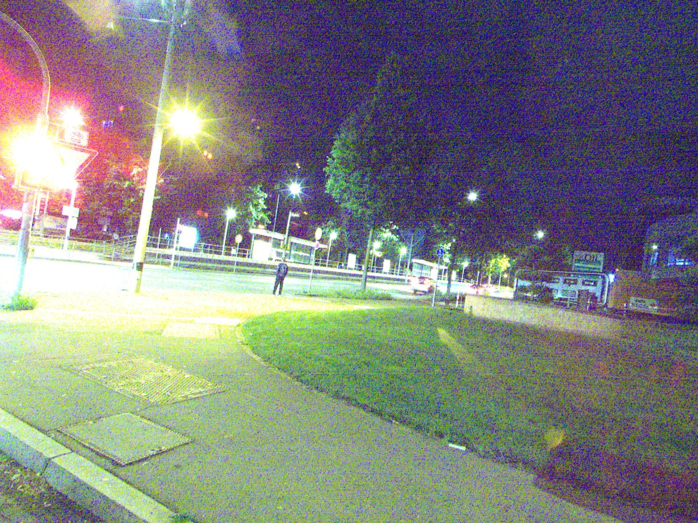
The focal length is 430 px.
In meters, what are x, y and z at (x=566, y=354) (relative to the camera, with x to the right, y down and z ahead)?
(3.08, 1.26, 6.01)

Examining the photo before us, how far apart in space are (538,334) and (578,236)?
268ft

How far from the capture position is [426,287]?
132 ft

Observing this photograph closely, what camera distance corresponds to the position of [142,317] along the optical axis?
357 inches

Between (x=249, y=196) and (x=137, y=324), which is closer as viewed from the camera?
(x=137, y=324)

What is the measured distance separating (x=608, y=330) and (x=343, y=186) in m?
19.1

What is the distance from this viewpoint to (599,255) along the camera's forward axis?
2274 inches

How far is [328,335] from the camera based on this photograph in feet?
23.9

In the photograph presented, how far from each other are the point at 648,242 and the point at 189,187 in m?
67.1

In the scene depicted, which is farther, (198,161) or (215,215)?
(198,161)

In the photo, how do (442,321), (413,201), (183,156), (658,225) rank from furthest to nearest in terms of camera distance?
(183,156) → (658,225) → (413,201) → (442,321)

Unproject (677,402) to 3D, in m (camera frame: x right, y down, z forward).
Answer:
(3.68, 1.52, 4.73)

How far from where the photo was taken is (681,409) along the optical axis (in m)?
4.63

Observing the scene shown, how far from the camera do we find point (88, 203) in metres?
49.2

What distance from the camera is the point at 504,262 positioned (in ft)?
148

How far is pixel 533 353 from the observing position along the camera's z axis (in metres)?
6.02

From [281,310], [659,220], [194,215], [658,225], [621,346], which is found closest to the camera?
[621,346]

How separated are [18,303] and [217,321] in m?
3.69

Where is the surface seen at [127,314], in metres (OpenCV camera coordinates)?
(-4.68, 1.08, 9.16)

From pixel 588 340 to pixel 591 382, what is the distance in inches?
63.8

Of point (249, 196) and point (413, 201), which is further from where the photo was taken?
point (249, 196)

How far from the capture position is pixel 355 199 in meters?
25.5

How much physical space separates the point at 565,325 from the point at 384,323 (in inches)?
125
